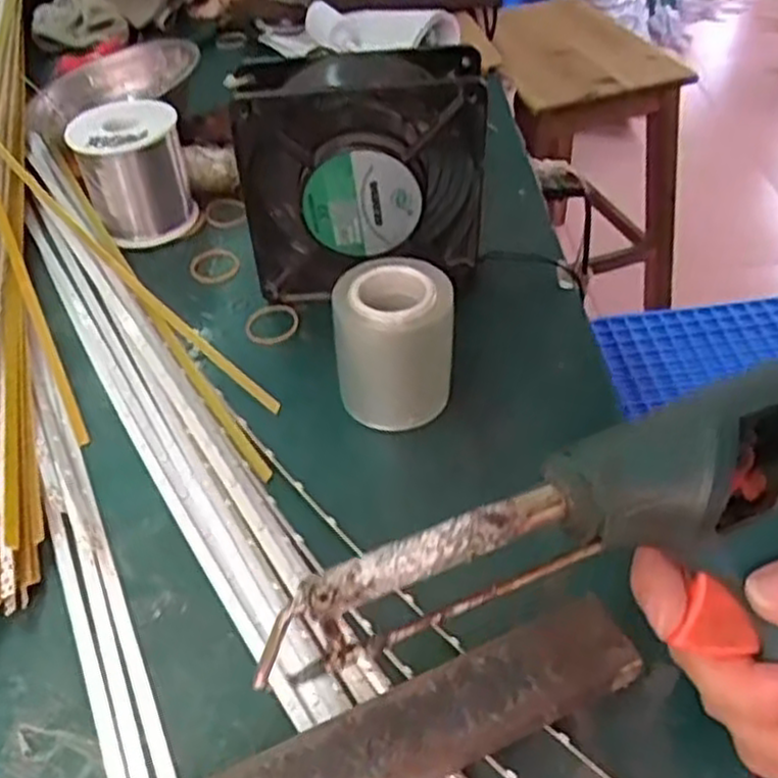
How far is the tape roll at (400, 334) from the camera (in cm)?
37.1
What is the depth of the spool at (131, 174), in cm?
49.8
